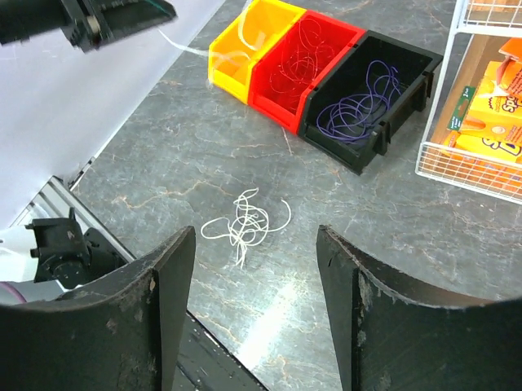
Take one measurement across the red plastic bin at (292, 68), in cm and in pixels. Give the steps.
True size ≈ 18.1 cm
Edges: (265, 115), (330, 18)
Apparent size = √((330 − 265)² + (115 − 18)²) = 117 px
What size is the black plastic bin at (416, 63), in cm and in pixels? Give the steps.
True size ≈ 18.2 cm
Edges: (324, 150), (414, 46)
Apparent size = √((414 − 324)² + (150 − 46)²) = 138 px
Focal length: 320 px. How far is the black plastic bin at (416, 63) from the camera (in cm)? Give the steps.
Distance = focal length × true size / apparent size = 320 × 18.2 / 138 = 42.2 cm
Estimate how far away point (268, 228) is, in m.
0.483
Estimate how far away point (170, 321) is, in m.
0.105
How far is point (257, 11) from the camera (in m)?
0.592
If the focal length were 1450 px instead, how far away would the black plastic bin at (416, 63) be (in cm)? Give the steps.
Distance = focal length × true size / apparent size = 1450 × 18.2 / 138 = 191.2 cm
